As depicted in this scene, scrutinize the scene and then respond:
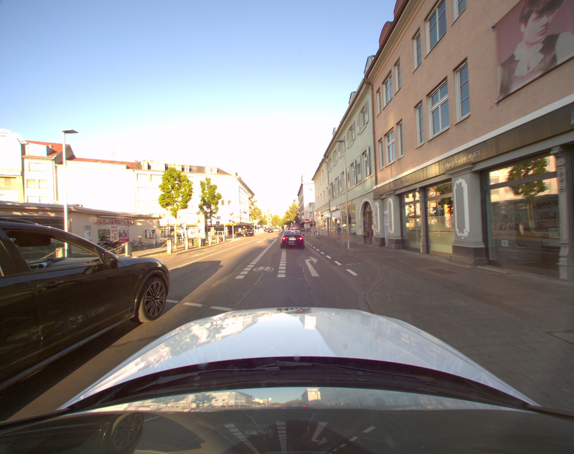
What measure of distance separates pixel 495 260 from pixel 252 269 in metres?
8.00

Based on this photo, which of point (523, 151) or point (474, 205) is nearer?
point (523, 151)

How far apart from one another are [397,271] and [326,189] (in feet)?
84.9

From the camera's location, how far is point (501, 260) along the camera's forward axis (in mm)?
6450

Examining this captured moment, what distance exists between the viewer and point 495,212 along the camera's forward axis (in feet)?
21.5

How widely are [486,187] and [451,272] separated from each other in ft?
9.94

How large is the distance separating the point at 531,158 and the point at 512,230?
195cm

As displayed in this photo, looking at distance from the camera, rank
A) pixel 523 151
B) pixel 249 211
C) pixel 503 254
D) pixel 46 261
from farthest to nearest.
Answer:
pixel 249 211 → pixel 503 254 → pixel 523 151 → pixel 46 261

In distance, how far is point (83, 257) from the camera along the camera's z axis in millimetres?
2449

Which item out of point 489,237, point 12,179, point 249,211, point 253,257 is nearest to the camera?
point 489,237

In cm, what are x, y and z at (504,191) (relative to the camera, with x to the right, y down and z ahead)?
(625, -99, 629)

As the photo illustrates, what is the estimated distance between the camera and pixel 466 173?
712 centimetres

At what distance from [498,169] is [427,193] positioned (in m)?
3.03

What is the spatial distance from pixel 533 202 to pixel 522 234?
49.7 inches

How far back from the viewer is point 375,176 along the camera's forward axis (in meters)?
14.1

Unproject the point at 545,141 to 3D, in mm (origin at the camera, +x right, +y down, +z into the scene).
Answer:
(5900, -1921, 4981)

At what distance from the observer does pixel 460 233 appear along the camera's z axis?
7409 millimetres

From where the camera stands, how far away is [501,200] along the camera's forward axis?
6421 mm

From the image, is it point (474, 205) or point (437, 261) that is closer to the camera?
point (474, 205)

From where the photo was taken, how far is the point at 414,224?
2286 inches

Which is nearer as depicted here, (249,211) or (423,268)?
(423,268)

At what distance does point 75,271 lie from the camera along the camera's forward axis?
8.21ft

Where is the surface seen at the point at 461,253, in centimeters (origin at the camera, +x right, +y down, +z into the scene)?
(583, 93, 735)
